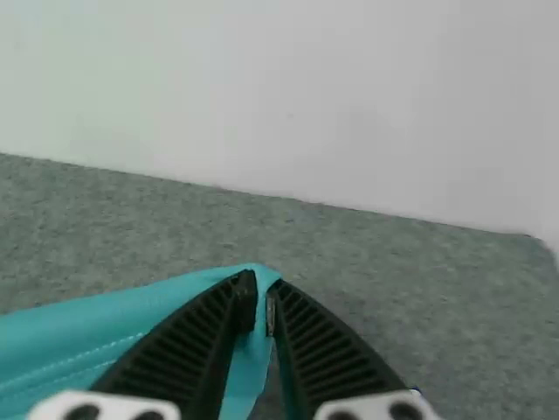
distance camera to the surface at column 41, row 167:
500 millimetres
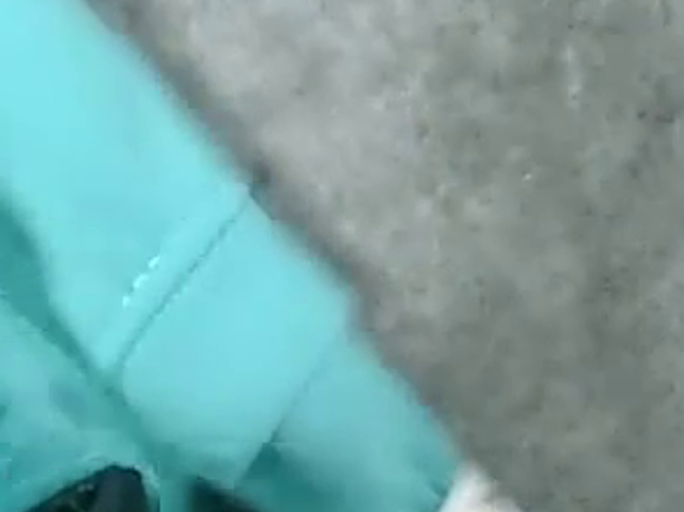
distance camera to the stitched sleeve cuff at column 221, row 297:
134 millimetres
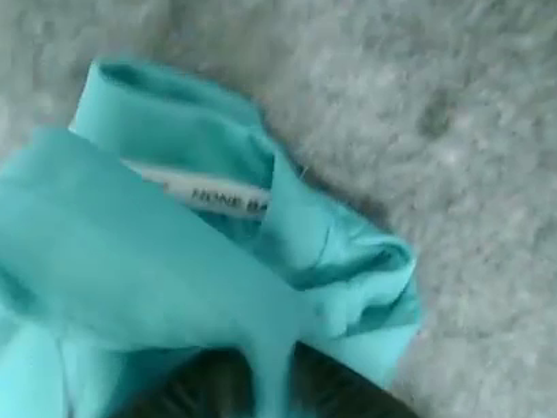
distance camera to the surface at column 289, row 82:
136 millimetres
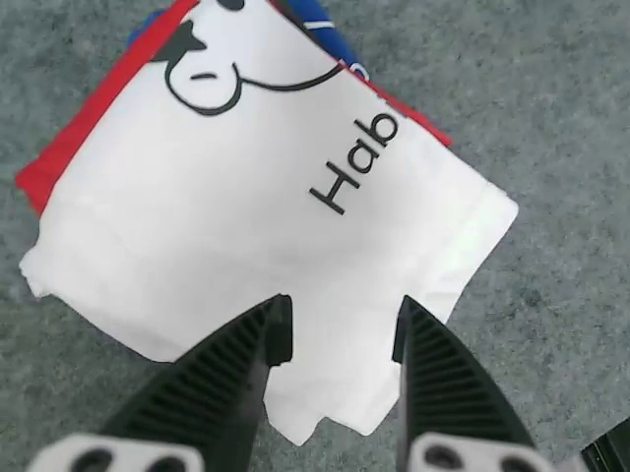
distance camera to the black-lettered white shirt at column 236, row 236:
181 millimetres
